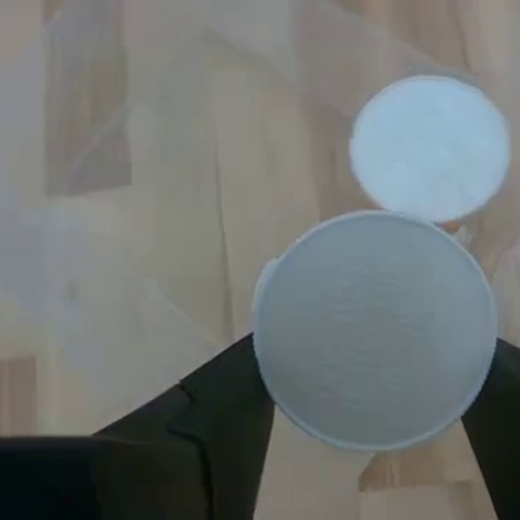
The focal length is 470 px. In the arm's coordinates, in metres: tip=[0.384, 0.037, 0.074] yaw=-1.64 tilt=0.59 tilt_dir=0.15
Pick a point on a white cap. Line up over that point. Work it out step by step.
White cap: pixel (374, 308)
Where the gripper would land: (365, 342)
Error right in the picture ≈ 0.003 m
Error up in the picture ≈ 0.004 m
Picture right, in the arm's axes = (cos(yaw), sin(yaw)) = (cos(-1.64), sin(-1.64)) = (-0.069, -0.998)
Picture up, in the arm's axes = (-sin(yaw), cos(yaw)) = (0.998, -0.069)
Move = error right × picture right + error up × picture up = 0.003 × (-0.069, -0.998) + 0.004 × (0.998, -0.069) = (0.004, -0.003) m
New position = tip + move = (0.384, 0.037) + (0.004, -0.003) = (0.388, 0.034) m
Distance to move = √(0.004² + (-0.003)²) = 0.005 m
Lined up already (within 0.02 m)? 0.005 < 0.02, so yes
